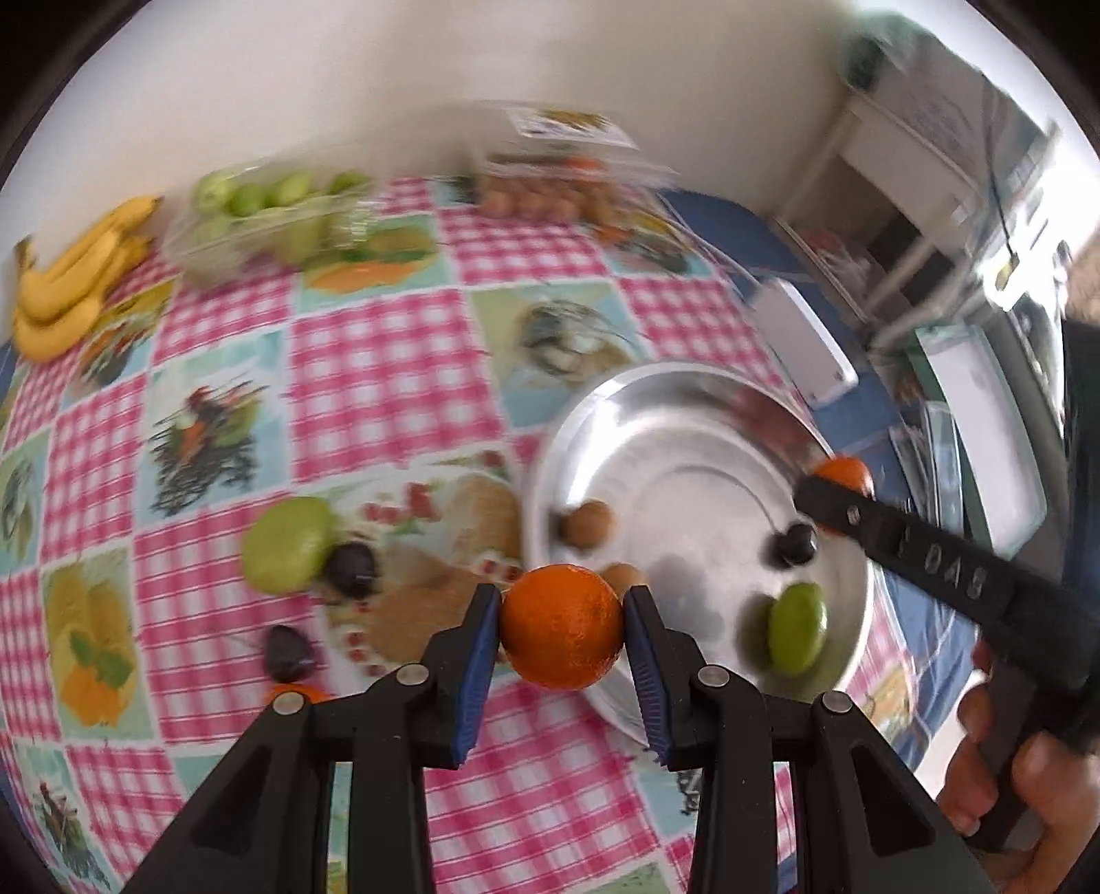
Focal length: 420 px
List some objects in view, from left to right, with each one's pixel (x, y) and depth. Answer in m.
green fruit: [289, 544], 0.158 m
green fruit: [291, 190], 0.244 m
green fruit: [299, 241], 0.230 m
green fruit: [349, 179], 0.261 m
clear plastic fruit container: [527, 161], 0.255 m
brown round fruit: [587, 527], 0.209 m
brown round fruit: [621, 577], 0.202 m
round metal tray: [698, 466], 0.264 m
green fruit: [797, 631], 0.203 m
white power adapter: [814, 361], 0.306 m

